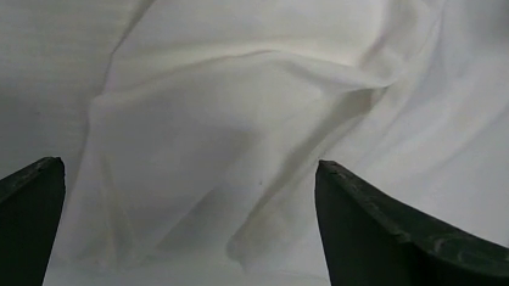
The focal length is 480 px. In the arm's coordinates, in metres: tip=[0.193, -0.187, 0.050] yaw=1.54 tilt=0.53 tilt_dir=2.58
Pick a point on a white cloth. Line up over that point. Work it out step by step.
White cloth: pixel (379, 5)
Where the gripper would land: (161, 119)
Gap right in the picture: about 0.086 m
Gap up in the picture: about 0.039 m
Picture right, in the arm's axes = (cos(yaw), sin(yaw)) = (cos(1.54), sin(1.54)) = (0.031, 1.000)
Picture up, in the arm's axes = (-sin(yaw), cos(yaw)) = (-1.000, 0.031)
Move = gap right * picture right + gap up * picture up = 0.086 * (0.031, 1.000) + 0.039 * (-1.000, 0.031) = (-0.036, 0.087) m
New position = tip + move = (0.193, -0.187) + (-0.036, 0.087) = (0.157, -0.100) m
Length of the move = sqrt((-0.036)^2 + 0.087^2) = 0.094 m
Lined up already (within 0.02 m)? 0.094 >= 0.02, so no
